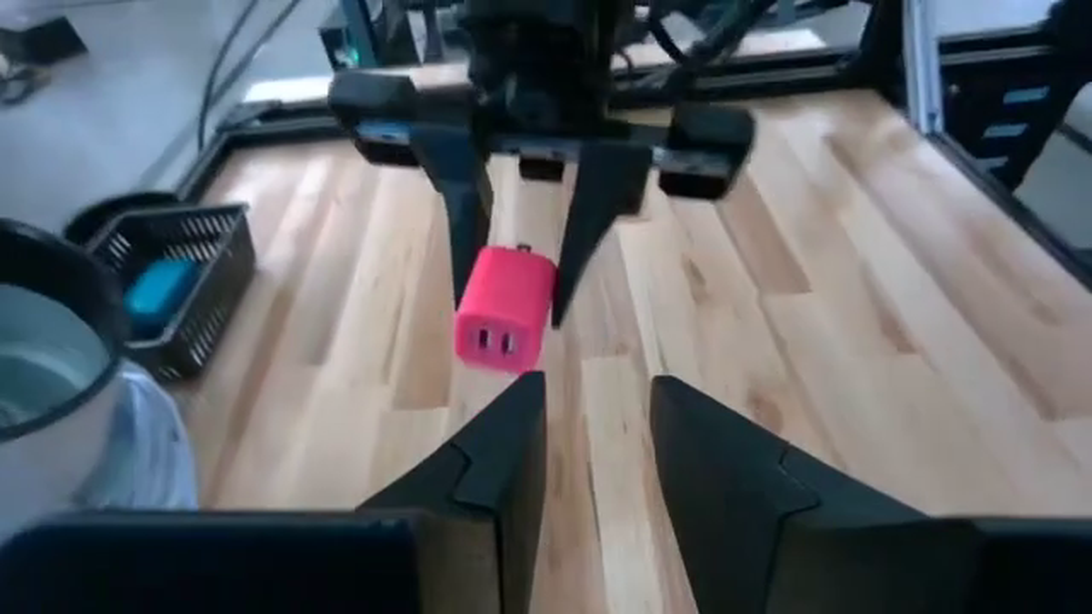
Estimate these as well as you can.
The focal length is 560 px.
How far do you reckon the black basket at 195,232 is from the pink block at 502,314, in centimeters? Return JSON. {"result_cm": 41.2}
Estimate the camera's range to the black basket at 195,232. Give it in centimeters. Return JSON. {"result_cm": 48.1}
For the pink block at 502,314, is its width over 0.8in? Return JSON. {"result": true}
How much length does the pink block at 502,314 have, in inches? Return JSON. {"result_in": 1.9}
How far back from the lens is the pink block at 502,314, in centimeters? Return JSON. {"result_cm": 20.0}
